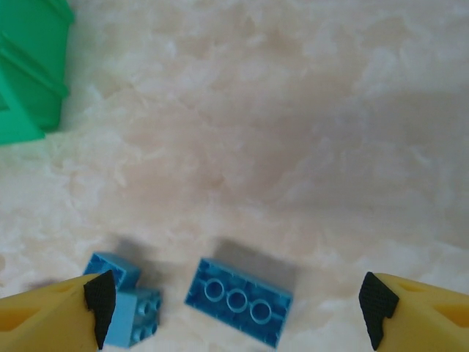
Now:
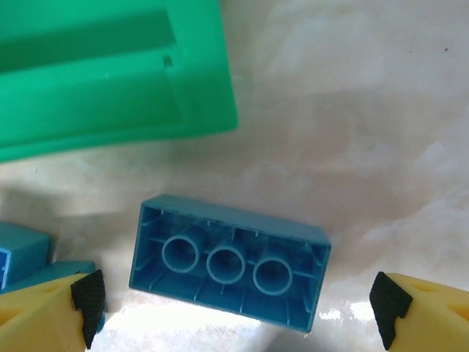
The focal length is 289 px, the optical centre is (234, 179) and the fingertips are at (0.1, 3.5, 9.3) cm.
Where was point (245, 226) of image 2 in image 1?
[251, 280]
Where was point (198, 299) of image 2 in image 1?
[218, 317]
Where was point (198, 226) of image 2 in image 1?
[226, 278]
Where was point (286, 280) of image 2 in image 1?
[268, 317]
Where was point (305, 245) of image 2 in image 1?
[280, 296]
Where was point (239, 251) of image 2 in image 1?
[246, 295]
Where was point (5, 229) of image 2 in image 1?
[121, 260]
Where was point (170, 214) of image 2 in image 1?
[213, 267]
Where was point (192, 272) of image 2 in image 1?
[218, 304]
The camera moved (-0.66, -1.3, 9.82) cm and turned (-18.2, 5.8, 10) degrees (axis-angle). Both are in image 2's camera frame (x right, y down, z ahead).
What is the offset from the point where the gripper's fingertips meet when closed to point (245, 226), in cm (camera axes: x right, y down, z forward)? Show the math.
In image 1: (251, 280)
Lens distortion: small
With the camera's turn undone = (251, 280) rotated by (18.2, -5.8, -10) degrees = (230, 183)
Shift in y = 183 - 226 = -43 px
Pixels from centre = 183 - 179 = 4 px
Depth = (focal length * move down - pixels from centre * move ahead) / shift = (289 * (-1.3) - 4 * 9.82) / (-43) = (-375.7 - 39.28) / (-43) = -414.98 / (-43) = 9.7 cm
Right of the camera = (x - centre x) * depth / focal length = (245 - 234) * 9.7 / 289 = 0.4 cm
Down from the camera = (y - centre y) * depth / focal length = (226 - 179) * 9.7 / 289 = 1.6 cm
From the fingertips = (right, down, depth) - fingertips = (0.4, 1.6, 9.7) - (0.1, 3.5, 9.3) = (0.3, -1.9, 0.4) cm
Between the fingers? maybe
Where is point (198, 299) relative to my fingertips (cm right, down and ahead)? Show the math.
In image 1: (218, 317)
Lens distortion: small
With the camera's turn undone = (218, 317) rotated by (18.2, -5.8, -10) degrees = (206, 220)
Shift in y = 220 - 299 = -79 px
Pixels from centre = 220 - 179 = 41 px
Depth = (focal length * move down - pixels from centre * move ahead) / shift = (289 * (-1.3) - 41 * 9.82) / (-79) = (-375.7 - 402.62) / (-79) = -778.32 / (-79) = 9.9 cm
Right of the camera = (x - centre x) * depth / focal length = (198 - 234) * 9.9 / 289 = -1.2 cm
Down from the camera = (y - centre y) * depth / focal length = (299 - 179) * 9.9 / 289 = 4.1 cm
From the fingertips = (right, down, depth) - fingertips = (-1.2, 4.1, 9.9) - (0.1, 3.5, 9.3) = (-1.3, 0.6, 0.6) cm
Between the fingers? yes
